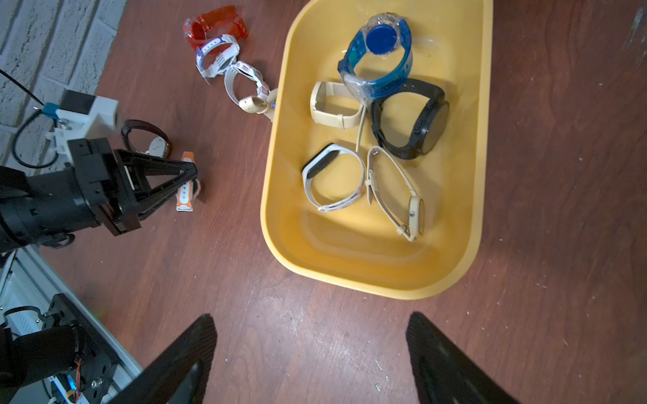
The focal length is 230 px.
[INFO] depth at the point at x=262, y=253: 27.1 cm
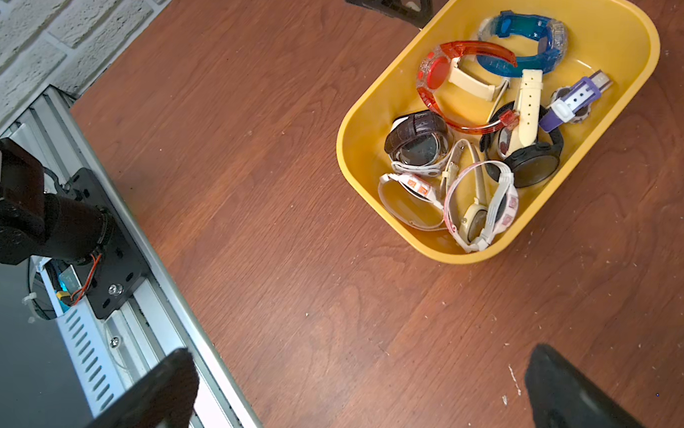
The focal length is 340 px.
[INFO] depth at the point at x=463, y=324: 27.8 cm
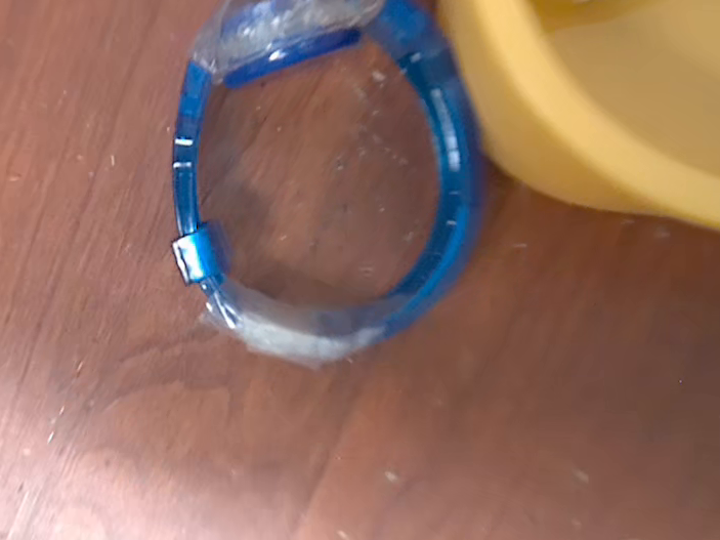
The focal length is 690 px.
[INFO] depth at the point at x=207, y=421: 17.9 cm
